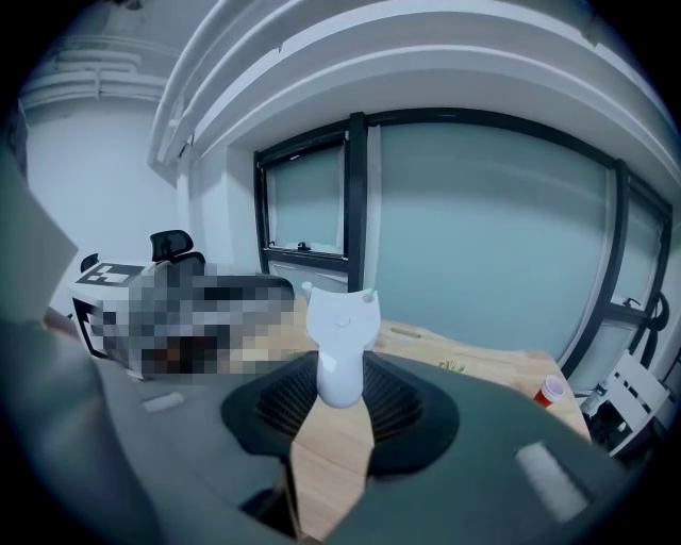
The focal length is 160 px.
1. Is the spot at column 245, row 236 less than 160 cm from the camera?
Yep
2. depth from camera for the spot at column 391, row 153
It's 73.6 cm away.
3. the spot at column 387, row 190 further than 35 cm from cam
Yep
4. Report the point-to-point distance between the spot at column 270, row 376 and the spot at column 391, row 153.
Around 101.7 cm, point to point.
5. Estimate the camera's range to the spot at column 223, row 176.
The spot at column 223, row 176 sits about 93.0 cm away.
